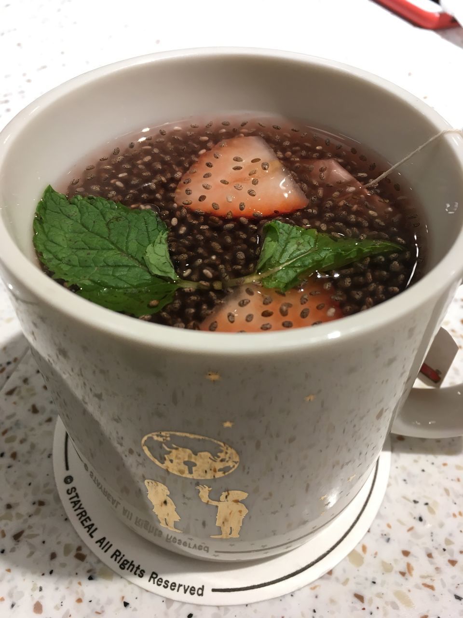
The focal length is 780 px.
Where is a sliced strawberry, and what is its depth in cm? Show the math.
Pixel: (273, 309)
Edges: (205, 318), (336, 302)
Size in pixels = √((336 − 205)² + (318 − 302)²) = 132 px
Actual size ≈ 2.5 cm
Distance from the camera = focal length × actual size ÷ size in pixels = 780 × 2.5 ÷ 132 = 14.8 cm
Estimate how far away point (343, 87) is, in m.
0.172
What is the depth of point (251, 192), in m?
0.182
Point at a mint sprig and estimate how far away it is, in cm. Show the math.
Pixel: (144, 260)
Edges: (35, 247), (399, 250)
Size in pixels = √((399 − 35)² + (250 − 247)²) = 364 px
Actual size ≈ 7.2 cm
Distance from the camera = focal length × actual size ÷ size in pixels = 780 × 7.2 ÷ 364 = 15.4 cm
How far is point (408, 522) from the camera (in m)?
0.177
